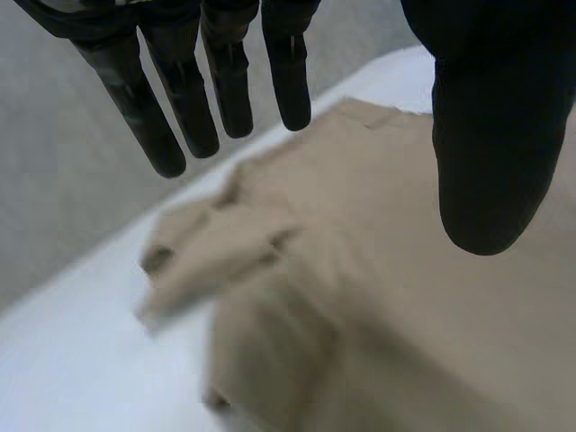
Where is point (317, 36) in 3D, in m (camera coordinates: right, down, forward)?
(0.070, -0.450, 0.865)

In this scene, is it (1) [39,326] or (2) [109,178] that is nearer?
(1) [39,326]

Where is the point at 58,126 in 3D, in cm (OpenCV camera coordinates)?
(-40.6, -16.3, 61.8)

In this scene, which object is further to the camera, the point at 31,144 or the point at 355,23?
the point at 355,23

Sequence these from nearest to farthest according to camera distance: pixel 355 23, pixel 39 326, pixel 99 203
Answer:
1. pixel 39 326
2. pixel 99 203
3. pixel 355 23

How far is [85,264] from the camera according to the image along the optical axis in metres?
0.66

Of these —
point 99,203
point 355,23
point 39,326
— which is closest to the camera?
point 39,326

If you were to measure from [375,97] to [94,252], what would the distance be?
2.136 ft

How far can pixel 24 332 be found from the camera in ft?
1.77

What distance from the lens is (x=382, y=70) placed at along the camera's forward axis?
0.88 meters

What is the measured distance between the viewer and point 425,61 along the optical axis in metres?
0.78

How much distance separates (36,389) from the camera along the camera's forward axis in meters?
0.41

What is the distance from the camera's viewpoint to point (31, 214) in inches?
24.31

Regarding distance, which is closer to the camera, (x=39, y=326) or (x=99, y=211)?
(x=39, y=326)

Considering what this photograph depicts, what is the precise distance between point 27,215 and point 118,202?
14.8cm

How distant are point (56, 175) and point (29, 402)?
388 mm

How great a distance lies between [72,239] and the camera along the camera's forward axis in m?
0.66

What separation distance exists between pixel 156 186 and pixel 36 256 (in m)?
0.24

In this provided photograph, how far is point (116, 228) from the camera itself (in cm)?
69.4

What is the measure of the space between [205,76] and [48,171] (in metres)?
0.35

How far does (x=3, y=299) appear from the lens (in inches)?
24.20

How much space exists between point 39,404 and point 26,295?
1.058ft

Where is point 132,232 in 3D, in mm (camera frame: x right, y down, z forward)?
(-304, 27, 686)
